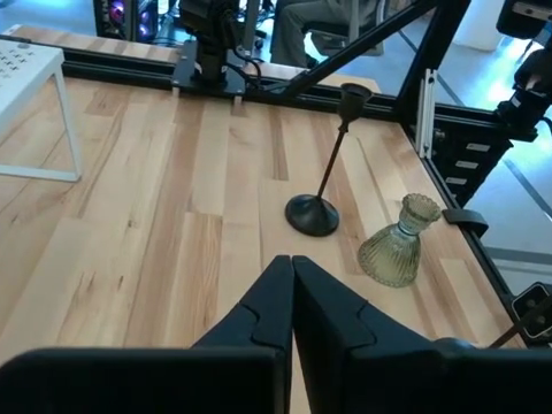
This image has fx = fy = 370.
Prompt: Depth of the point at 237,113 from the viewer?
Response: ~65.7 cm

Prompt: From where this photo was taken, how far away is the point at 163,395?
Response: ~3.5 cm

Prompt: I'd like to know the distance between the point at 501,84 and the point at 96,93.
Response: ~410.2 cm

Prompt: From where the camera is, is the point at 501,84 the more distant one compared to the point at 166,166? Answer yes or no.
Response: yes

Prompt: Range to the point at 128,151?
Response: ~51.9 cm

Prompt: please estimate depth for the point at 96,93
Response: ~62.1 cm

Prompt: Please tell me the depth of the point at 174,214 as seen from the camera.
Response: ~44.6 cm

